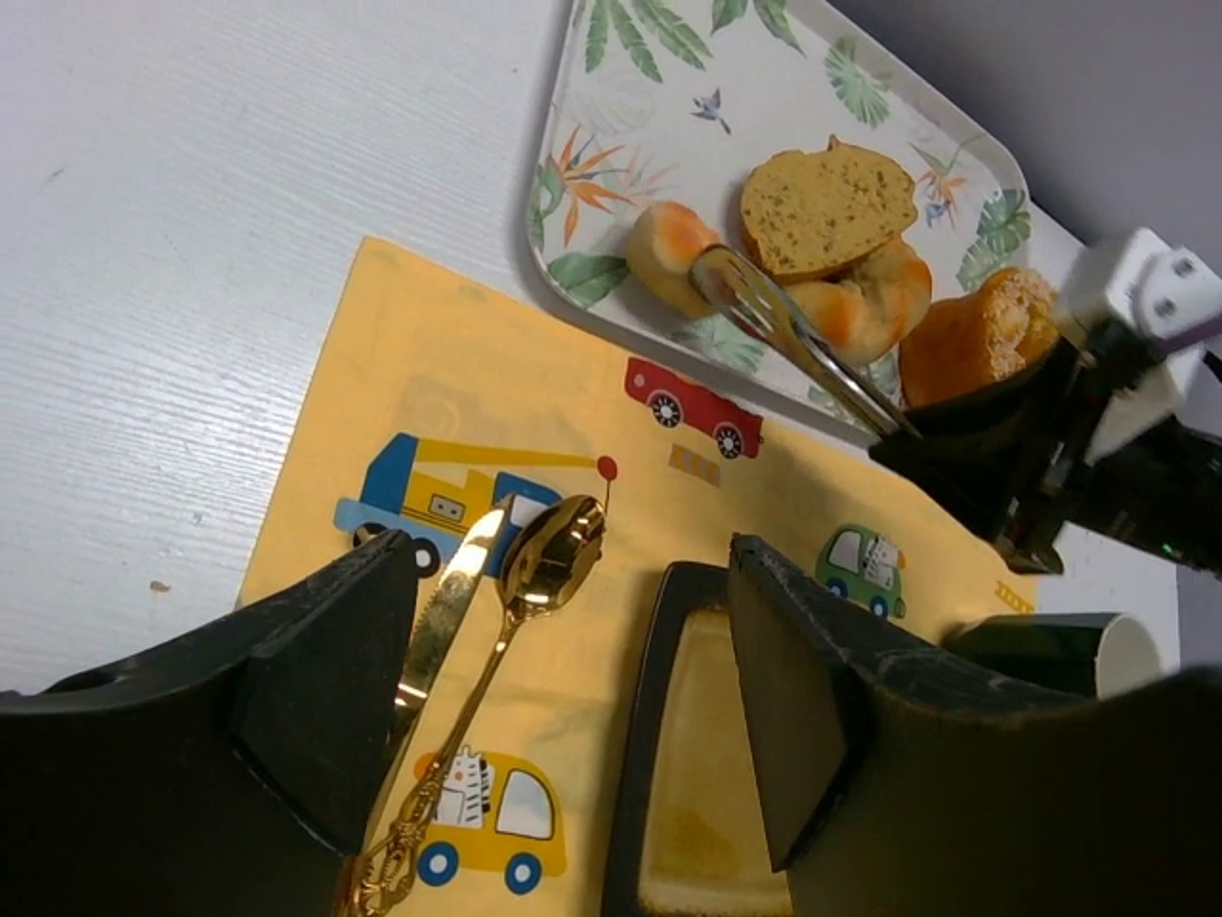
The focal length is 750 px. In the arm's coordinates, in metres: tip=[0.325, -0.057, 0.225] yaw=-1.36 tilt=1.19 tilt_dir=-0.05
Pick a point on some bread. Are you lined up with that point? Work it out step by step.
Bread: pixel (825, 209)
Spot straight below the gripper: (322, 598)
Gap right in the picture ~ 0.262 m
Gap up in the picture ~ 0.239 m
Picture right, in the arm's axes = (cos(yaw), sin(yaw)) = (cos(-1.36), sin(-1.36)) = (0.209, -0.978)
Picture up, in the arm's axes = (-sin(yaw), cos(yaw)) = (0.978, 0.209)
Move = gap right * picture right + gap up * picture up = 0.262 * (0.209, -0.978) + 0.239 * (0.978, 0.209) = (0.288, -0.206) m
Goal = tip + move = (0.325, -0.057) + (0.288, -0.206) = (0.613, -0.263) m
Distance to move = sqrt(0.288**2 + (-0.206)**2) = 0.354 m
Lined up (within 0.02 m)? 0.354 >= 0.02, so no
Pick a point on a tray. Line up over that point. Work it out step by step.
Tray: pixel (680, 94)
Spot straight below the gripper: (322, 598)
Gap right in the picture ~ 0.184 m
Gap up in the picture ~ 0.316 m
Picture right, in the arm's axes = (cos(yaw), sin(yaw)) = (cos(-1.36), sin(-1.36)) = (0.209, -0.978)
Picture up, in the arm's axes = (-sin(yaw), cos(yaw)) = (0.978, 0.209)
Move = gap right * picture right + gap up * picture up = 0.184 * (0.209, -0.978) + 0.316 * (0.978, 0.209) = (0.348, -0.114) m
Goal = tip + move = (0.325, -0.057) + (0.348, -0.114) = (0.673, -0.171) m
Distance to move = sqrt(0.348**2 + (-0.114)**2) = 0.366 m
Lined up before moving (within 0.02 m)? 0.366 >= 0.02, so no
